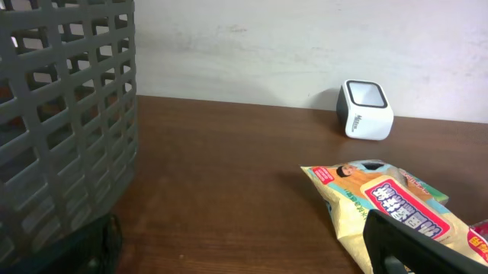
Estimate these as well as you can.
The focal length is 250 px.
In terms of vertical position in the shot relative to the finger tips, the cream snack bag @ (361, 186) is further up.
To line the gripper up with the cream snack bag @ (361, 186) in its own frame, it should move 14.8 cm right and 11.9 cm down.
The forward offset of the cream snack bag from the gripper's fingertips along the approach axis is 18.1 cm.
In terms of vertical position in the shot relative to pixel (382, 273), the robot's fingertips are further up.
